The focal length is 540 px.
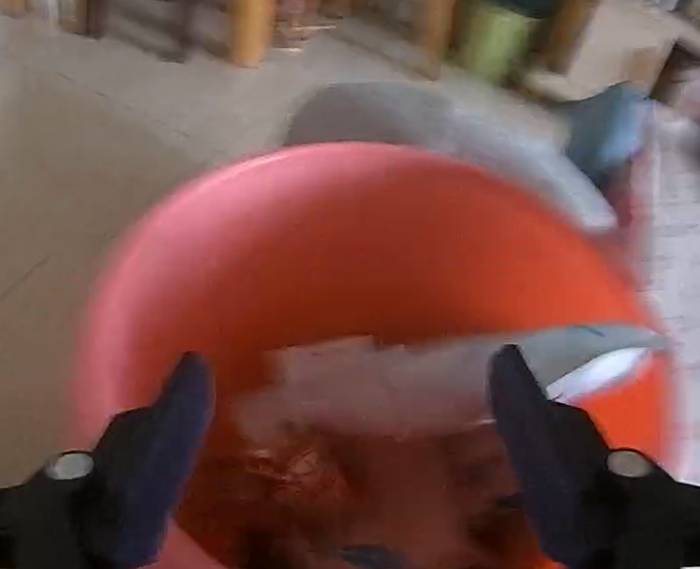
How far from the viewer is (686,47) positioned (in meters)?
1.18

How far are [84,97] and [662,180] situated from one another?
3.985 feet

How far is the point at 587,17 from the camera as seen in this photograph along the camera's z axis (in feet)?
4.14

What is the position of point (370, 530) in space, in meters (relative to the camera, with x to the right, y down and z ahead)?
(0.010, 0.119, 0.239)

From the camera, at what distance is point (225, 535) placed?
0.25 metres

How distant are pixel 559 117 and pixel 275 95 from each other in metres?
0.86

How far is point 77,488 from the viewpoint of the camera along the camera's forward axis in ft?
0.23

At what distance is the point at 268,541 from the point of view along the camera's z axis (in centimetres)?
24.9

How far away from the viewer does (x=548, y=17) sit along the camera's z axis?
136.1cm

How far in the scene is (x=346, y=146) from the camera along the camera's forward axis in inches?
9.56

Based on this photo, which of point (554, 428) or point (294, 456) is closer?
point (554, 428)

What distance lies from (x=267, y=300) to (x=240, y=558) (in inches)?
5.33

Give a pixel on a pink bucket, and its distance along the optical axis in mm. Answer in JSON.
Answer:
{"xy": [358, 247], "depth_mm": 269}

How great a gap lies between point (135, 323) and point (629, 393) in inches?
7.47

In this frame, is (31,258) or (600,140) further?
(31,258)

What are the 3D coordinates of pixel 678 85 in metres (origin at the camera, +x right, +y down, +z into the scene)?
(0.941, -0.537, 1.236)

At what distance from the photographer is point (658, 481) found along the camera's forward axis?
0.230ft

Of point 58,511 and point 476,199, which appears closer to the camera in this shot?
point 58,511
